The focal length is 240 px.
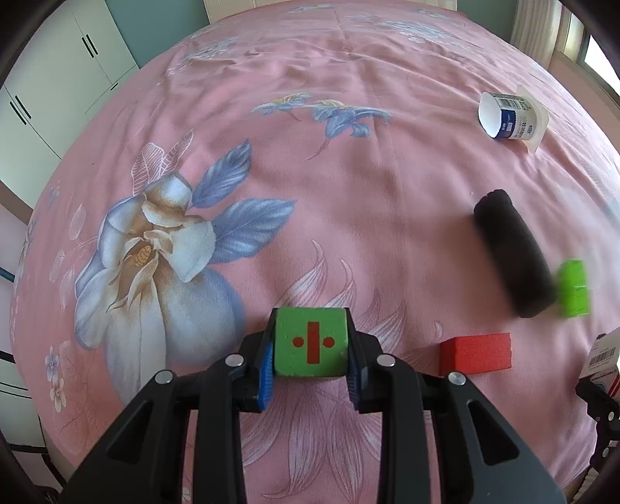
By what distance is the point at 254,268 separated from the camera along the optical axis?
0.461 ft

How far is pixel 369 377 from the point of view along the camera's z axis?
0.074m

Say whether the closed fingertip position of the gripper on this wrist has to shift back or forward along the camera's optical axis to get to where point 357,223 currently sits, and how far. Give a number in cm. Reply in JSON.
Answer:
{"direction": "forward", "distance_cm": 2.0}

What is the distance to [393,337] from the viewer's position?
11.9cm

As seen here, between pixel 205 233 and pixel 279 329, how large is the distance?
0.331 ft

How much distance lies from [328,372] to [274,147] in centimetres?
17.4

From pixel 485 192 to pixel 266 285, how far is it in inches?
7.09

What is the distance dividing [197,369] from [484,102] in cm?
33.5

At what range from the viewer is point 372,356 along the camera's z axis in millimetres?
82

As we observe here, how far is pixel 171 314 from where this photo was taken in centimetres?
13.2

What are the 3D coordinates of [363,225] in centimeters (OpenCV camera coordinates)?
(3.2, -2.1, 14.9)

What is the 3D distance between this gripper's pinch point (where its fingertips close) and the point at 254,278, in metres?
0.042

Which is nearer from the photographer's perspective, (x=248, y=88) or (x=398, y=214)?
(x=398, y=214)

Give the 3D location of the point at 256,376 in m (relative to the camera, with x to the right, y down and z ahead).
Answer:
(-0.020, 0.041, 0.074)

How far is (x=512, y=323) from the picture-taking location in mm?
108

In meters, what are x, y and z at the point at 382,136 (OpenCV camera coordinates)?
(0.058, -0.101, 0.175)

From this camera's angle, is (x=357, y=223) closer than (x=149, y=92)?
Yes

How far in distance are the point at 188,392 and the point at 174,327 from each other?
79 millimetres

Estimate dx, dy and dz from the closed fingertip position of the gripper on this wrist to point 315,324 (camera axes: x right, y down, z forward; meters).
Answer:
(0.001, -0.007, -0.036)

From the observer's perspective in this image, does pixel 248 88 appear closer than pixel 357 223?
No

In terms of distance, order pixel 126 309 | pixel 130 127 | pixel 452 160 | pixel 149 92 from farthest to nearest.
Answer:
1. pixel 149 92
2. pixel 130 127
3. pixel 452 160
4. pixel 126 309

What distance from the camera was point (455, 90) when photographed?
0.213 metres

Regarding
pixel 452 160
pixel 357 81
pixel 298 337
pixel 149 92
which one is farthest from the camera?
pixel 149 92

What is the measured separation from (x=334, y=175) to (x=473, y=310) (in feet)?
0.433

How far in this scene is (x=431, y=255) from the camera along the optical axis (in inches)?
5.36

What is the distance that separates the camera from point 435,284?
0.129 metres

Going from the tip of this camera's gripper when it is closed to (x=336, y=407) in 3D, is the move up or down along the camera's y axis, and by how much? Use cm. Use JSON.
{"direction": "down", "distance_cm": 4.2}
